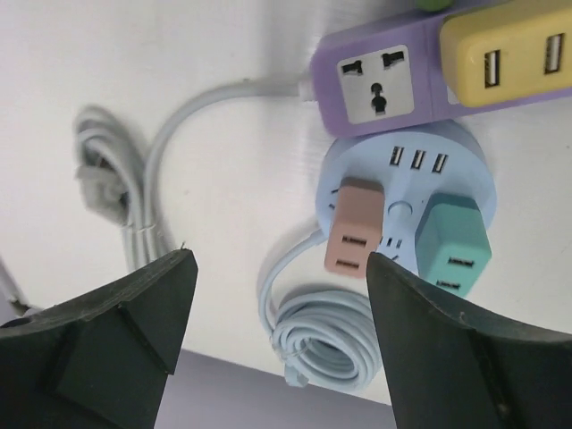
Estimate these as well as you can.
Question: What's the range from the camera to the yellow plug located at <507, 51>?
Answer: 4.6 in.

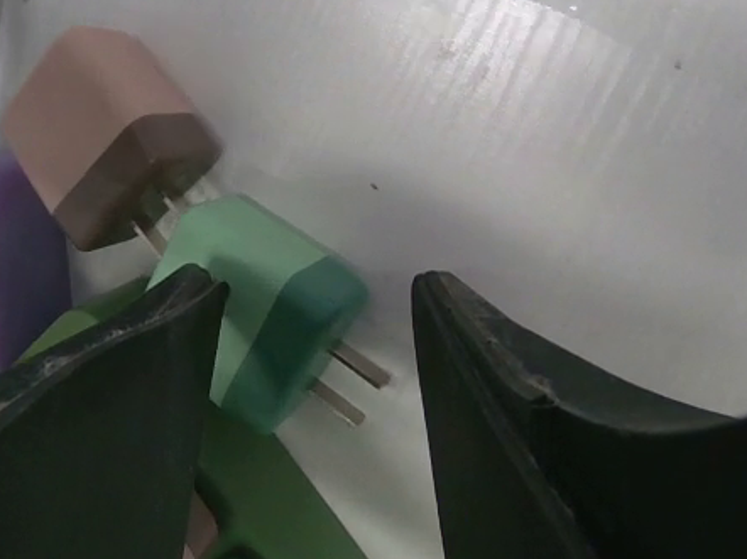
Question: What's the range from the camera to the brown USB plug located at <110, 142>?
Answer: 6.2 in.

